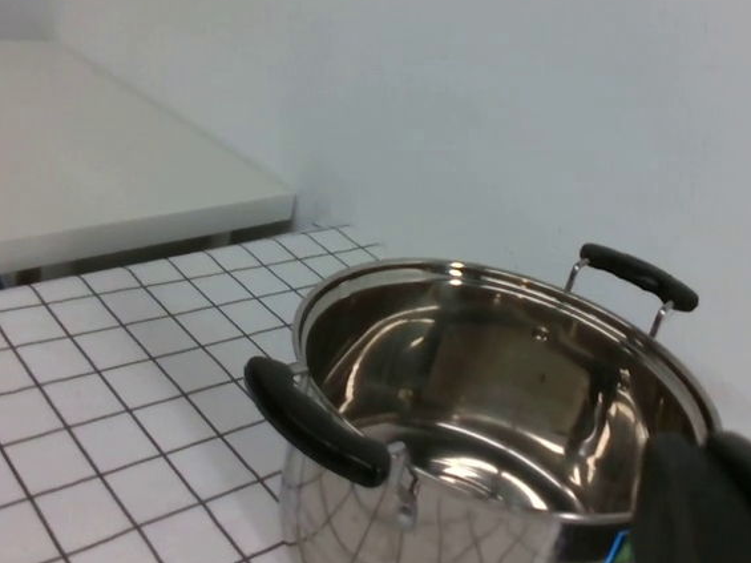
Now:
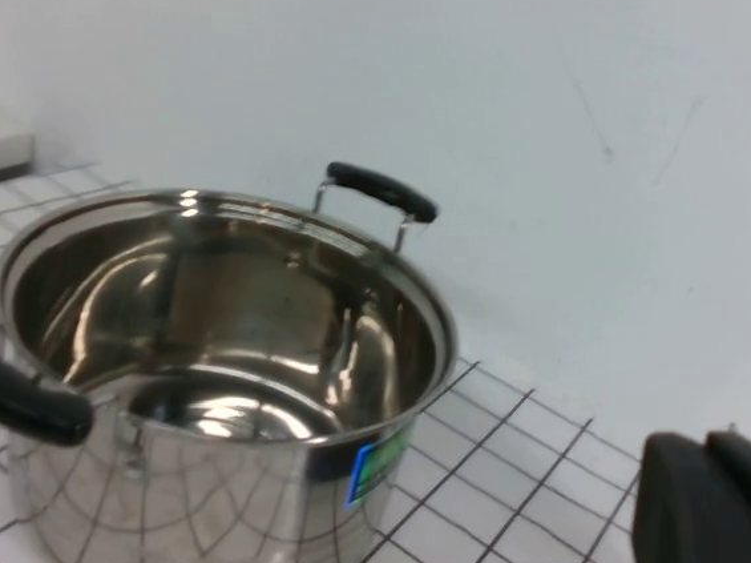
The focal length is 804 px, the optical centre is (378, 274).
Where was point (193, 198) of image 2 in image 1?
[458, 269]
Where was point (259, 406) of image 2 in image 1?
[499, 472]
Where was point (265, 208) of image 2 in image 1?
[524, 284]
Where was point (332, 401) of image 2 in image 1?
[577, 482]
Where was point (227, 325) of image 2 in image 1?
[477, 391]
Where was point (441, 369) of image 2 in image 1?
hidden
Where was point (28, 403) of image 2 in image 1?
[336, 440]
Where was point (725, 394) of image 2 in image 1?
out of view
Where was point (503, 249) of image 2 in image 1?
out of view
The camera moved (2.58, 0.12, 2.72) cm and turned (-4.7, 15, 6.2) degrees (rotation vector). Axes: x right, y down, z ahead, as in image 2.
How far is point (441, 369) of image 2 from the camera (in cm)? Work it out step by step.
Same point in image 1: hidden, so can't triangulate
Estimated depth ≈ 39.5 cm
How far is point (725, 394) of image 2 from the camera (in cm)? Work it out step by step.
Same point in image 1: out of view, so can't triangulate
Estimated depth ≈ 54.9 cm
